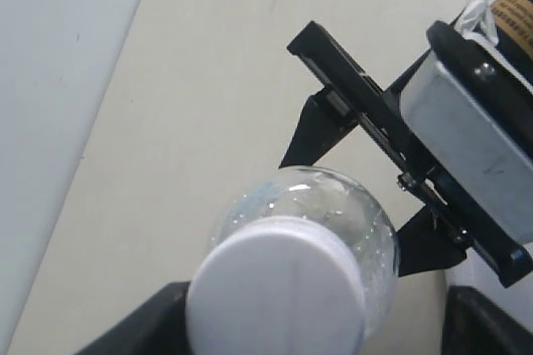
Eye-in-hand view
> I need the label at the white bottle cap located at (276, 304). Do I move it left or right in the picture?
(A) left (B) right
A
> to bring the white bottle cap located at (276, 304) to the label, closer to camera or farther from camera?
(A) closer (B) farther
B
